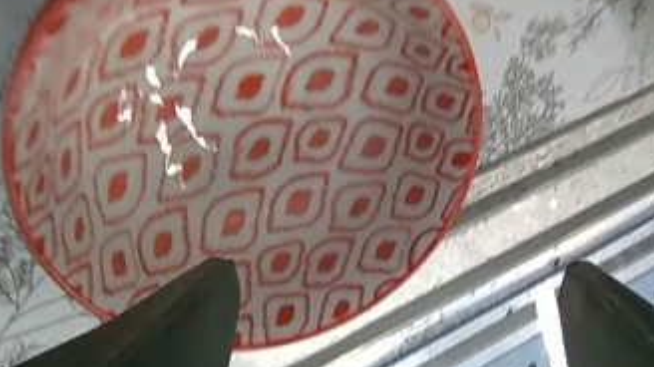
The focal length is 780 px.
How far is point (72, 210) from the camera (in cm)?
19.7
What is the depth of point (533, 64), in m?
0.311
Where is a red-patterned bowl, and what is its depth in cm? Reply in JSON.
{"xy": [244, 88], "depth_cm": 23.4}
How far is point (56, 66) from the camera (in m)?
0.180
